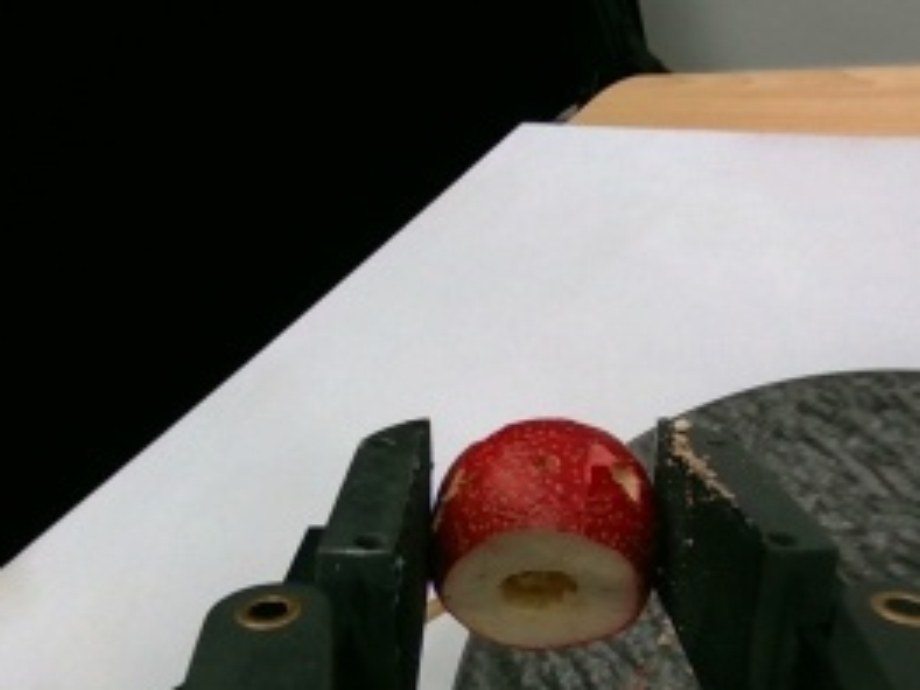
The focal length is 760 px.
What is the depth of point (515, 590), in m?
0.098
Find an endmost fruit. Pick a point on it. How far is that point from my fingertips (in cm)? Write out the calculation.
Where the fingertips would meet: at (551, 478), depth ≈ 11.2 cm
Endmost fruit: at (547, 509), depth ≈ 9.0 cm
Ahead = object depth − fingertip depth = 9.0 − 11.2 = -2.2 cm
Right of the fingertips ≈ -0.2 cm
Down from the fingertips ≈ 0.2 cm
Total distance = √(ahead² + right² + down²) = √((-2.2)² + (-0.2)² + 0.2²) = 2.2 cm
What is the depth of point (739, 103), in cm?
46.3
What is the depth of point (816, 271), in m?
0.311
